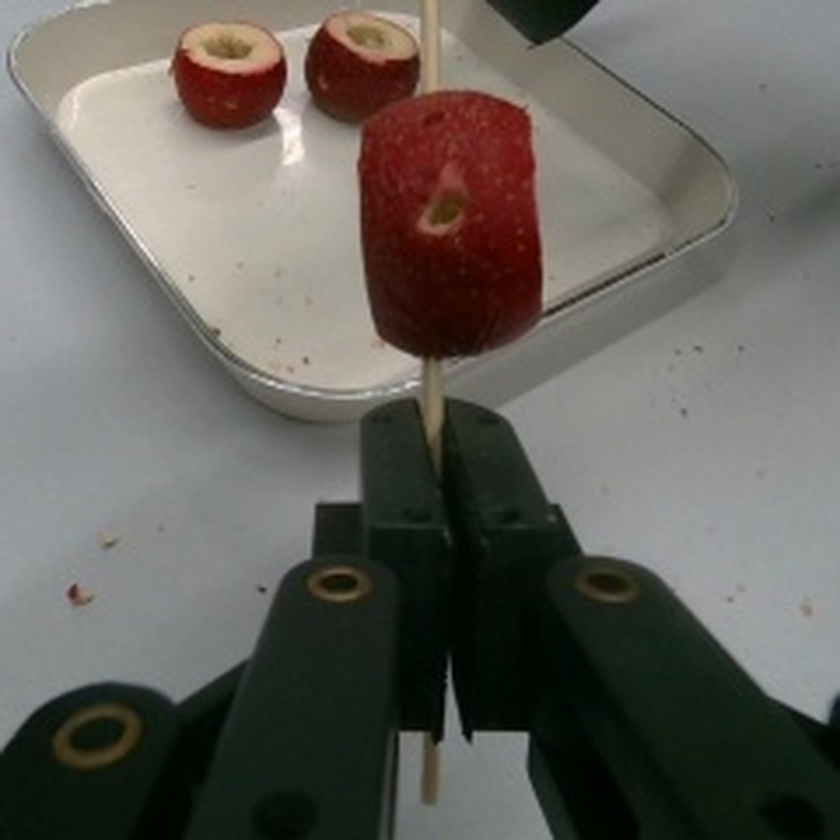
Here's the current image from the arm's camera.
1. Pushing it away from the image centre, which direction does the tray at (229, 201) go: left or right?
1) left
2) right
1
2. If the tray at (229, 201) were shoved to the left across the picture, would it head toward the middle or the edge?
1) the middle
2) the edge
2
